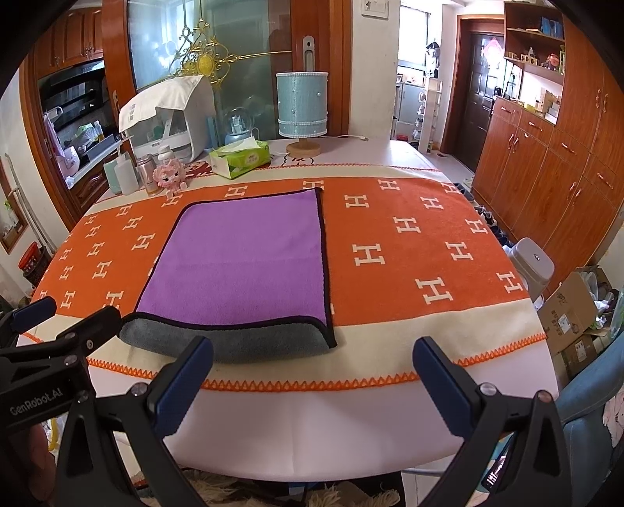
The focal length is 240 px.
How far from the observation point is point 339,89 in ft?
2.043

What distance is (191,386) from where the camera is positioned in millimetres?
86

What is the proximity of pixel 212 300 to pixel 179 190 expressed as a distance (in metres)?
0.389

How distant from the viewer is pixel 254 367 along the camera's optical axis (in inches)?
9.80

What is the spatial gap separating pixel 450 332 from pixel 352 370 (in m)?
0.141

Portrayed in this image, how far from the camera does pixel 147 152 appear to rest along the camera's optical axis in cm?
57.5

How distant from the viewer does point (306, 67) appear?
57.8 centimetres

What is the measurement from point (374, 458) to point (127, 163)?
865 mm

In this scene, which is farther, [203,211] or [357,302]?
[203,211]

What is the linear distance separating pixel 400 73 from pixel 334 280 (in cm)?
364.7

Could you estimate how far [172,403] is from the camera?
0.069m

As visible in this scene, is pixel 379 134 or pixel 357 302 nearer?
pixel 357 302

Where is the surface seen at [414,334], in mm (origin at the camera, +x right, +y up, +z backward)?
(127, -83, -271)

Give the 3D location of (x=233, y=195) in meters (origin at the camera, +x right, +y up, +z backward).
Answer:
(-0.177, 0.163, -0.491)

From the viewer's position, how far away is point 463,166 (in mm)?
2432

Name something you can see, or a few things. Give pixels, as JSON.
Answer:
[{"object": "stool", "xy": [532, 265]}]

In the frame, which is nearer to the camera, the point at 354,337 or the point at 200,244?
the point at 354,337

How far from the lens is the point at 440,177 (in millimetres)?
555
